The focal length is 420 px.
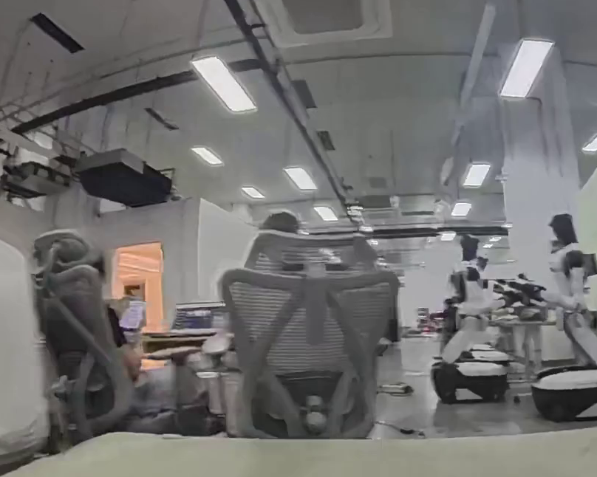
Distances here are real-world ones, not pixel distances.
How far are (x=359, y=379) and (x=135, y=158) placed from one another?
6.305 meters

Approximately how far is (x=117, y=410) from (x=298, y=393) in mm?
686

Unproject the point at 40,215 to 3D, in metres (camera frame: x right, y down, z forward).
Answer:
(-4.726, -0.614, 6.952)

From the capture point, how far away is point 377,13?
10.358ft

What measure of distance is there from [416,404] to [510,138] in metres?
4.357

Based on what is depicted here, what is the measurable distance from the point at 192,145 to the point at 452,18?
5.050 metres

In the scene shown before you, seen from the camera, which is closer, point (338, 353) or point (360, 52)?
point (338, 353)

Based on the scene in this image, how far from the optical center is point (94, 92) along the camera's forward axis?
586.7 centimetres

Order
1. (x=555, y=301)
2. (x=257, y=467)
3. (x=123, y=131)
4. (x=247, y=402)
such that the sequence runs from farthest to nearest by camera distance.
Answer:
(x=123, y=131) → (x=555, y=301) → (x=247, y=402) → (x=257, y=467)

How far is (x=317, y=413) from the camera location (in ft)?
3.714

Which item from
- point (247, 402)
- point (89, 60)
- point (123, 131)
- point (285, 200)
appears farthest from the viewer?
point (285, 200)

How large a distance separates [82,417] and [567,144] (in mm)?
6433

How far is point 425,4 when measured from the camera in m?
4.952

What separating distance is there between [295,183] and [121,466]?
25.232 feet

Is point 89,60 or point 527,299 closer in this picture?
point 527,299

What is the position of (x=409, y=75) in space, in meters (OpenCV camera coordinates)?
(1.679, -2.732, 6.507)

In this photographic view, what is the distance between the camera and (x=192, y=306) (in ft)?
7.551

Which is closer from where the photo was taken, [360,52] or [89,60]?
[89,60]

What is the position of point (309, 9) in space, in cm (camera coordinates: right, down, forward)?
(-0.5, -185.9, 316.8)

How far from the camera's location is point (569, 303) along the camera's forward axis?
239.2 cm

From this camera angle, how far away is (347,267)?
3.730 feet

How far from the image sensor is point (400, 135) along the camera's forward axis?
7.748m

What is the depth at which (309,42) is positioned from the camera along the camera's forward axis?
3.587 m
